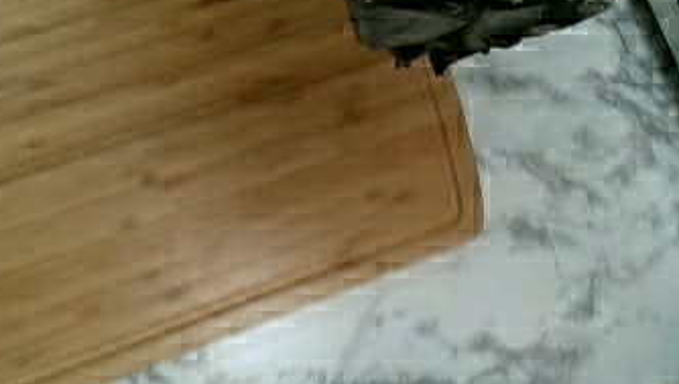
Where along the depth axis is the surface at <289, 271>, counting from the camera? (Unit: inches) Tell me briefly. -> Maybe 16 in.
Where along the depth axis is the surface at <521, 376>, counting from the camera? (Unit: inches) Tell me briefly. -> Maybe 17 in.
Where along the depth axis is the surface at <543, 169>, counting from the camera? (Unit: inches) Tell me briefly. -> Maybe 18 in.
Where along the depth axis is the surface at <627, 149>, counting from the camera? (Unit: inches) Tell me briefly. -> Maybe 19 in.
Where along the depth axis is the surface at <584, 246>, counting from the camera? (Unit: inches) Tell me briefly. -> Maybe 18 in.
